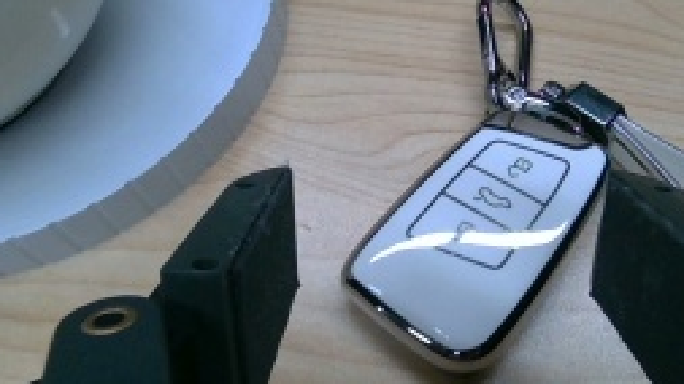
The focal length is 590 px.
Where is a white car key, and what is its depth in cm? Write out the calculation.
Location: (452, 260)
Opposite edges: (438, 162), (575, 232)
Span in pixels = √((575 - 438)² + (232 - 162)²) = 154 px
Physical span ≈ 3.6 cm
Depth = focal length × physical span / span in pixels = 590 × 3.6 / 154 = 13.8 cm
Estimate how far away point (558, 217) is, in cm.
13.4
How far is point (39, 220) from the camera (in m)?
0.143
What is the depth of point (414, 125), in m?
0.170
